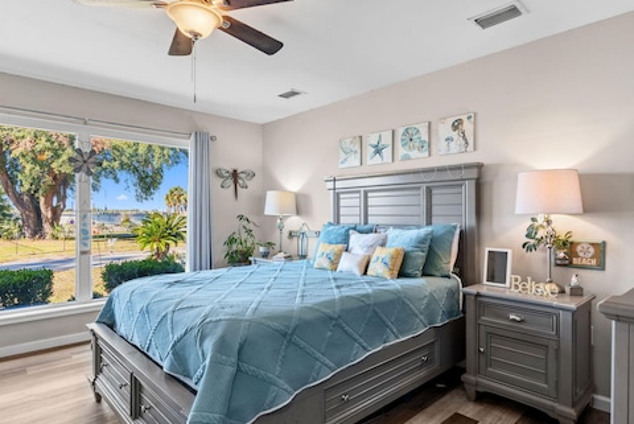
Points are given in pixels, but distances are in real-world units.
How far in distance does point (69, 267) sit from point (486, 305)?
4082mm

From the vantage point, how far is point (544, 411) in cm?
218

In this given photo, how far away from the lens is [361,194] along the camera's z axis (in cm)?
388

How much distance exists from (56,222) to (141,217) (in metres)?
0.81

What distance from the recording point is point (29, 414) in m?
2.55

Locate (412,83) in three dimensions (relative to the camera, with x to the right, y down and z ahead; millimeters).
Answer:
(940, -1242, 3532)

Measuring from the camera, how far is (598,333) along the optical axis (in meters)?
2.38

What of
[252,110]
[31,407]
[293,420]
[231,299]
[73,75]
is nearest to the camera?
[293,420]

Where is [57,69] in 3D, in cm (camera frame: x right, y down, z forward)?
(-233, -129, 349)

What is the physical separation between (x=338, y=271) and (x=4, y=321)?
312 cm

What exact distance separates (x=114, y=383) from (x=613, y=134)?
11.8 feet

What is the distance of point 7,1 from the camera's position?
8.03ft

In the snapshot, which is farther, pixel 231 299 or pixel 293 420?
pixel 231 299

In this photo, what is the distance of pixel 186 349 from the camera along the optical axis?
68.8 inches

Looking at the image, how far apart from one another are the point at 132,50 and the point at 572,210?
3466 mm

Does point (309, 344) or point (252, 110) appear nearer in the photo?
point (309, 344)

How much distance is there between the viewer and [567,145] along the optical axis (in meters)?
2.54

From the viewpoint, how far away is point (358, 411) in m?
2.10

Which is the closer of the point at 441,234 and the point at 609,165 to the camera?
the point at 609,165

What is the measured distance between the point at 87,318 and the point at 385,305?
335cm

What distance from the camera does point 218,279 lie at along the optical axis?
9.35 feet

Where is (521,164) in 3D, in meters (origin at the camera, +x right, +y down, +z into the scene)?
(1.60, -0.37, 2.78)

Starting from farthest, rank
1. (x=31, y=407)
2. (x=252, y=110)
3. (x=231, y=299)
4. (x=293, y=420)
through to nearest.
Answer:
(x=252, y=110)
(x=31, y=407)
(x=231, y=299)
(x=293, y=420)
